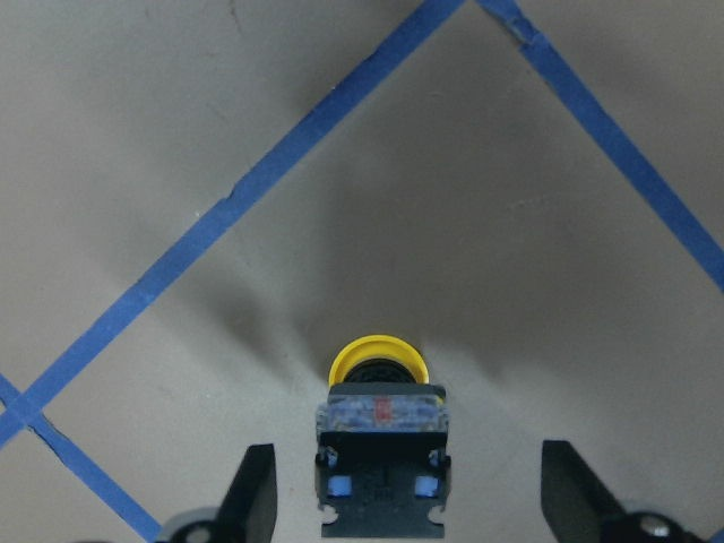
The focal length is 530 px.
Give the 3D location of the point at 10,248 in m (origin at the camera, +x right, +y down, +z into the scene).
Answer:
(-0.142, -0.009, 0.207)

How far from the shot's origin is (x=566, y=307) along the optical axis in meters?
0.21

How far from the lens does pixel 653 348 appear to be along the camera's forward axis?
8.27 inches

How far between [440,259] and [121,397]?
14.2 cm

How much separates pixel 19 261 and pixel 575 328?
0.22m

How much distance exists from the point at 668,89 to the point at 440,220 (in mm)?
95

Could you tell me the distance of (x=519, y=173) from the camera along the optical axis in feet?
0.65

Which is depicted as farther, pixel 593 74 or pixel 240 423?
pixel 240 423

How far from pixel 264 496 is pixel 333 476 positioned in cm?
2.3

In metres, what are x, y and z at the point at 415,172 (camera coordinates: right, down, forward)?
(0.017, -0.037, 0.199)

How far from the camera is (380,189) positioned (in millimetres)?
201

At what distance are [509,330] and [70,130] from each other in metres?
0.18

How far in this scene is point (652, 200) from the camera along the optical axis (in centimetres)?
19.9

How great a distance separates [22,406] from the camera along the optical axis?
21.9 cm

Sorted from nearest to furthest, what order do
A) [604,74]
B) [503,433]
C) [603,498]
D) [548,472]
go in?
[603,498] → [548,472] → [604,74] → [503,433]

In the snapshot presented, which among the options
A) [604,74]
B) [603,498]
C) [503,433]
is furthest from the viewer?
[503,433]

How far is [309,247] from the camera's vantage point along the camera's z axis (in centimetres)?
20.5

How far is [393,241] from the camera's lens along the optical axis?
0.671ft

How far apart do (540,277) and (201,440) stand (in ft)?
0.51

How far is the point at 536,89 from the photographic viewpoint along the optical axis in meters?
0.19

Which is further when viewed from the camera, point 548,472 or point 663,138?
point 663,138

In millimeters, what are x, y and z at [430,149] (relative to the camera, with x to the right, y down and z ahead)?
(22, -45, 198)

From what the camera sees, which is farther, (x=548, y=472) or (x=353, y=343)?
(x=353, y=343)
